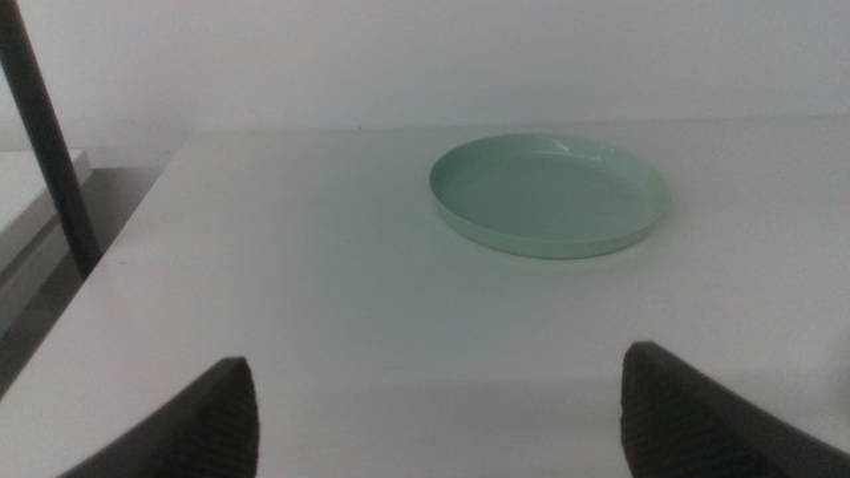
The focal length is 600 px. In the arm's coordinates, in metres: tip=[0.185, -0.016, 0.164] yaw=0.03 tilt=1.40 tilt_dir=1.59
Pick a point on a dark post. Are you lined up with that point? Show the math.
Dark post: pixel (24, 79)
Where the gripper would land if it went straight down: below the picture
Gap right in the picture ~ -0.241 m
Gap up in the picture ~ 0.273 m
Picture right, in the arm's axes = (cos(yaw), sin(yaw)) = (cos(0.03), sin(0.03)) = (1.000, 0.030)
Picture up, in the arm's axes = (-sin(yaw), cos(yaw)) = (-0.030, 1.000)
Move = gap right * picture right + gap up * picture up = -0.241 * (1.000, 0.030) + 0.273 * (-0.030, 1.000) = (-0.249, 0.266) m
Target = tip + move = (0.185, -0.016) + (-0.249, 0.266) = (-0.064, 0.250) m
Distance to move = sqrt((-0.249)**2 + 0.266**2) = 0.364 m
Lined up (within 0.02 m)? 0.364 >= 0.02, so no
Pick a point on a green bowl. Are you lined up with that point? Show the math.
Green bowl: pixel (550, 197)
Where the gripper would land if it went straight down: below the picture
Gap right in the picture ~ 0.107 m
Gap up in the picture ~ 0.357 m
Picture right, in the arm's axes = (cos(yaw), sin(yaw)) = (cos(0.03), sin(0.03)) = (1.000, 0.030)
Picture up, in the arm's axes = (-sin(yaw), cos(yaw)) = (-0.030, 1.000)
Move = gap right * picture right + gap up * picture up = 0.107 * (1.000, 0.030) + 0.357 * (-0.030, 1.000) = (0.096, 0.360) m
Target = tip + move = (0.185, -0.016) + (0.096, 0.360) = (0.281, 0.344) m
Distance to move = sqrt(0.096**2 + 0.360**2) = 0.373 m
Lined up (within 0.02 m)? 0.373 >= 0.02, so no
